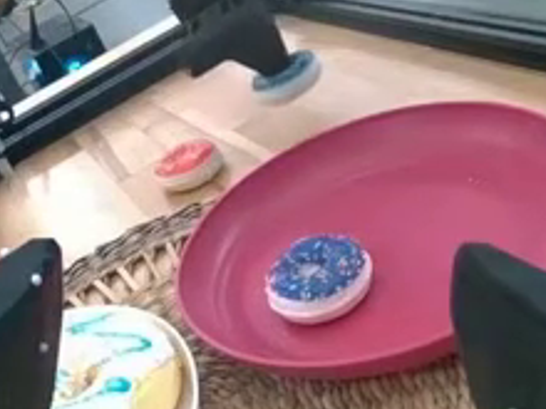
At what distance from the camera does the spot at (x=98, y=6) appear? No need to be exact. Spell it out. one hundred twenty-five inches
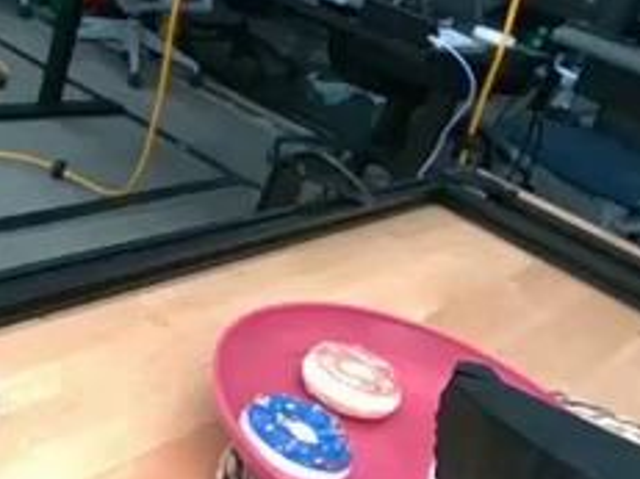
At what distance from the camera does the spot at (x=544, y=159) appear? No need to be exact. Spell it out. ninety-three inches
